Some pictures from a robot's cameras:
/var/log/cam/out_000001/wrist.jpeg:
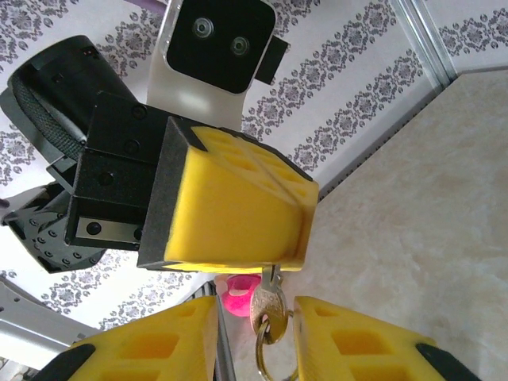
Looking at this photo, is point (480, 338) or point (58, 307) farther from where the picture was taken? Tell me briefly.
Point (58, 307).
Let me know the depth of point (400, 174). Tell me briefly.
Close to 55.8cm.
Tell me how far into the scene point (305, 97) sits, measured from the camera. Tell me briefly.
About 67.5cm from the camera.
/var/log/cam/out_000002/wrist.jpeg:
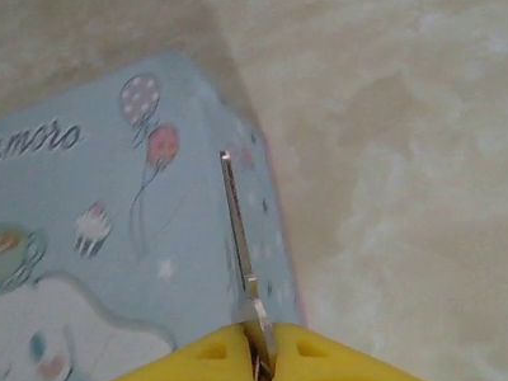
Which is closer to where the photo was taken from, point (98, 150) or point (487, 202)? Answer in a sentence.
Point (98, 150) is closer to the camera.
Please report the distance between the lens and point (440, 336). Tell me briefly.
Around 18.1cm.
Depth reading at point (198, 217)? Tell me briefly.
Depth: 14.2cm.
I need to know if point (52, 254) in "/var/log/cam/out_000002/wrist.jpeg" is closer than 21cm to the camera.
yes
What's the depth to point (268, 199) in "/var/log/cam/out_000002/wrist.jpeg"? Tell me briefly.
About 20.0cm from the camera.
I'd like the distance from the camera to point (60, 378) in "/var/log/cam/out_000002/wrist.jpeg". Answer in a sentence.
I'd estimate 14.8cm.
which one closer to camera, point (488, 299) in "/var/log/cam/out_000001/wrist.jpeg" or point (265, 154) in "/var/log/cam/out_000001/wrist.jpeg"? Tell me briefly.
Looks like point (265, 154) in "/var/log/cam/out_000001/wrist.jpeg".
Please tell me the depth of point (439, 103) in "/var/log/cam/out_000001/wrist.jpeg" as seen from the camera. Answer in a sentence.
That's 64.4cm.
